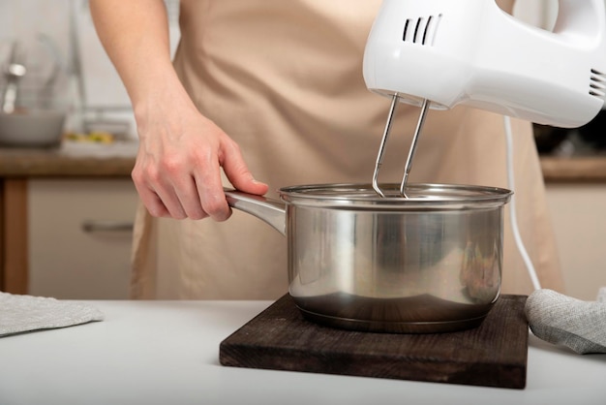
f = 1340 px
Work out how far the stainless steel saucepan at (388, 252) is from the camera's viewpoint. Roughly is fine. 39 in
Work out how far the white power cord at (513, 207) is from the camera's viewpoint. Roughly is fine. 55 in
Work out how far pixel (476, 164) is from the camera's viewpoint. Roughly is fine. 57 in
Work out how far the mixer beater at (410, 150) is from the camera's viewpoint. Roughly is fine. 41 in
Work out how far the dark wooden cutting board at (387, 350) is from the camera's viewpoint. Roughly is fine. 38 in
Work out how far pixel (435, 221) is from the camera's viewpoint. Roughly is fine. 39 in
